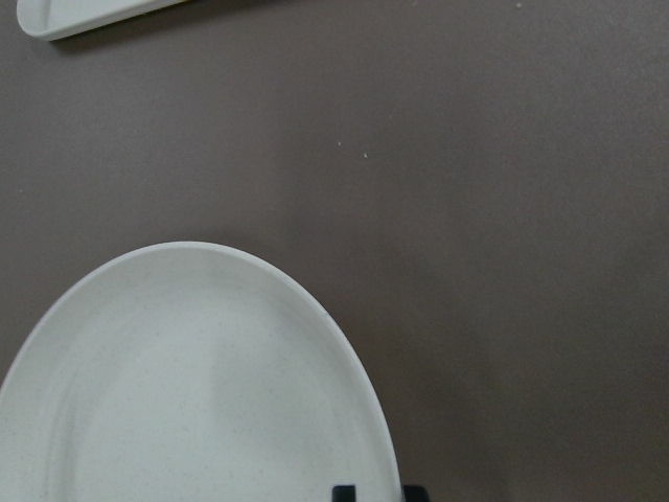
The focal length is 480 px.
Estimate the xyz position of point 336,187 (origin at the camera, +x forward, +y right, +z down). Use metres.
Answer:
(0.217, 0.000, -0.028)

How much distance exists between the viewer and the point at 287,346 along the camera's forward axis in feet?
0.67

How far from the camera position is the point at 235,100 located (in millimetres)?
248

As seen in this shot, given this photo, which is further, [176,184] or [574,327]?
[176,184]

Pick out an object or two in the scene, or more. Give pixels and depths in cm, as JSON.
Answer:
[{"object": "plate", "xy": [209, 398], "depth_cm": 21.5}]

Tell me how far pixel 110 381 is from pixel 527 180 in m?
0.21

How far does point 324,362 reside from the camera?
0.19 meters

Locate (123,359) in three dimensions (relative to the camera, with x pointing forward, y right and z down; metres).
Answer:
(0.235, -0.103, 0.053)

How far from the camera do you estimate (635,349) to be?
16.2 cm

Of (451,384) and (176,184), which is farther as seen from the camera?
(176,184)

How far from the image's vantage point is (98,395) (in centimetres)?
23.6

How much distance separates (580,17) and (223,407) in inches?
8.63

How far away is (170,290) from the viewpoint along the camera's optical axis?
0.22m

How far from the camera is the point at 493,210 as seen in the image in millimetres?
189

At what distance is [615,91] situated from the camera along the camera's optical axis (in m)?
0.18

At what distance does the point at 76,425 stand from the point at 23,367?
3.8 centimetres

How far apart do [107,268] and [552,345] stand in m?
0.19
